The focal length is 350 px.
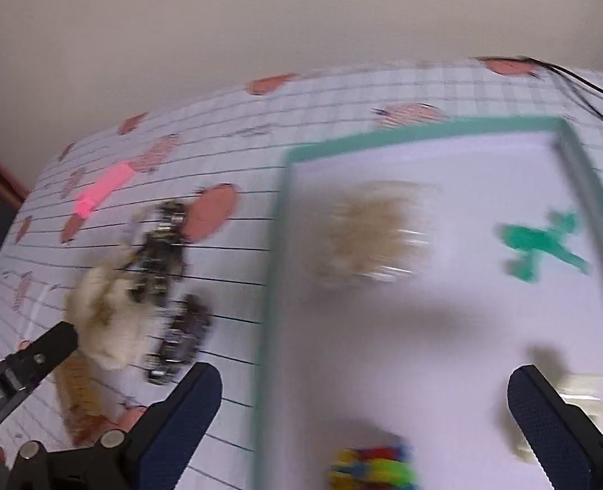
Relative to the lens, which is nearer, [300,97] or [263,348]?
[263,348]

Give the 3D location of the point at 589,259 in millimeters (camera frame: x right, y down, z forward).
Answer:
(180, 8, 166)

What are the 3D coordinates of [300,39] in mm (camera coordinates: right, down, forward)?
(-11, -257, 386)

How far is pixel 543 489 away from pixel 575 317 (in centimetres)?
10.4

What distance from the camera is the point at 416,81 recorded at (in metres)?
0.317

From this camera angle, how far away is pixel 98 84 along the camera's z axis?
20.06 inches

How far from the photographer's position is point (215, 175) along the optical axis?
13.72 inches

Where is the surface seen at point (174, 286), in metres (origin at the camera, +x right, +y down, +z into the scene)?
(-0.113, 0.035, 0.293)

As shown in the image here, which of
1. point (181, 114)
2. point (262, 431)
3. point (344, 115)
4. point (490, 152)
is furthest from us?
point (181, 114)

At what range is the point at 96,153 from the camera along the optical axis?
1.792 feet

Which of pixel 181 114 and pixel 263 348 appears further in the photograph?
pixel 181 114

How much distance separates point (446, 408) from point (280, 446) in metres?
0.103

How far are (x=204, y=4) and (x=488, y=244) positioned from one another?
0.426 meters

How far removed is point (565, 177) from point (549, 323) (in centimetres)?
11.7

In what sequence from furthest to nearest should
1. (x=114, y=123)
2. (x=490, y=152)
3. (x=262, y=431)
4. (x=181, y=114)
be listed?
(x=114, y=123)
(x=181, y=114)
(x=490, y=152)
(x=262, y=431)

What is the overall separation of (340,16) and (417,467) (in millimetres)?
441

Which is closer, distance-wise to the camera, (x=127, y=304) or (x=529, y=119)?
(x=529, y=119)

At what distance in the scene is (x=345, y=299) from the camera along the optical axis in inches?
8.83

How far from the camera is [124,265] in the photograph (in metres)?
0.300

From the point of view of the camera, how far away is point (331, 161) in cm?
28.3

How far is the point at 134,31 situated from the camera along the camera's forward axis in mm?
407

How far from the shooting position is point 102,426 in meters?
0.245

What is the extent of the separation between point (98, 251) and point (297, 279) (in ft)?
0.897
